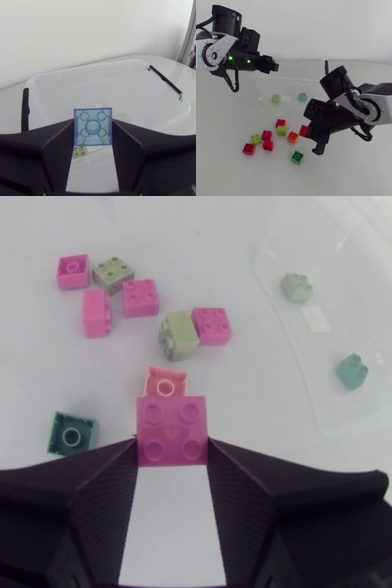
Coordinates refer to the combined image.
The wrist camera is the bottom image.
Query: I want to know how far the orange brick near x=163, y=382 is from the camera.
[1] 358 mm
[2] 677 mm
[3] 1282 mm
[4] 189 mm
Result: 4
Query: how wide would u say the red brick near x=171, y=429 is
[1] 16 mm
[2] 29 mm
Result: 2
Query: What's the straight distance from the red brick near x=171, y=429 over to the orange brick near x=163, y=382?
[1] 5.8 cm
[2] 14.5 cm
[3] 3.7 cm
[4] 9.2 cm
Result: 4
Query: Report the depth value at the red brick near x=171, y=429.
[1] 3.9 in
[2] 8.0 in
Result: 1
